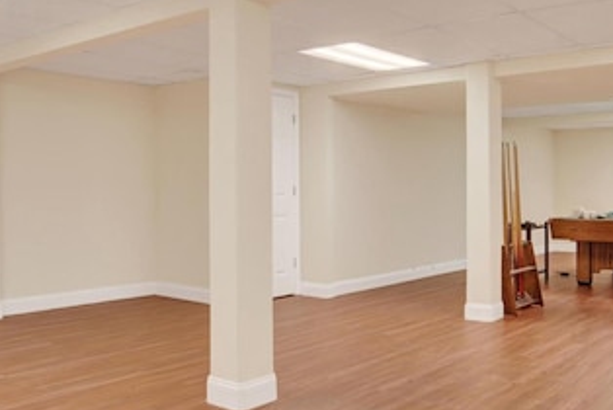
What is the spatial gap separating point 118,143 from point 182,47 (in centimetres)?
214

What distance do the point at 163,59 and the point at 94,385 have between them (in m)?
3.02

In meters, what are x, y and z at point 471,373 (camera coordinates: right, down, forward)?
(1.05, 1.08, 4.39)

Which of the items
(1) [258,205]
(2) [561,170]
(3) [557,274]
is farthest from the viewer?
(2) [561,170]

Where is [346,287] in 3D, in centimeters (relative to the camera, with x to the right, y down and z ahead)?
(45, 93, 773)

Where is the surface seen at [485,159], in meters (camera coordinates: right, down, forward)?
(1.60, -0.41, 6.13)

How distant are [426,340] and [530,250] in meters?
2.06

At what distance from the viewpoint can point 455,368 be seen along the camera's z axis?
454cm

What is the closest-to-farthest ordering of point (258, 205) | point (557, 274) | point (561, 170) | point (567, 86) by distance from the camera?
point (258, 205)
point (567, 86)
point (557, 274)
point (561, 170)

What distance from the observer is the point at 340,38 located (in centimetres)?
510

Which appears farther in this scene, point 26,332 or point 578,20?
point 26,332

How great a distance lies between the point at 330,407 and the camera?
12.2 ft

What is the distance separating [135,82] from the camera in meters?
7.34

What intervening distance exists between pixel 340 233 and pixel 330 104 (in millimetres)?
1435

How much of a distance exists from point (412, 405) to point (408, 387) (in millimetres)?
332

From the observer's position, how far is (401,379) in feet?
14.0

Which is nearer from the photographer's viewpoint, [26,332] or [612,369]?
[612,369]

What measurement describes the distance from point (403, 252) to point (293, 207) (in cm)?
187

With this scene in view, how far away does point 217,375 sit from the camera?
3.73 m

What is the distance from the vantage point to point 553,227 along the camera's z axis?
26.9 feet

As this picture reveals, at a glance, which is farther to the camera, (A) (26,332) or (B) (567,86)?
(B) (567,86)

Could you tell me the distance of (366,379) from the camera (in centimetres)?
426

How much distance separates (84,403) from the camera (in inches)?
149
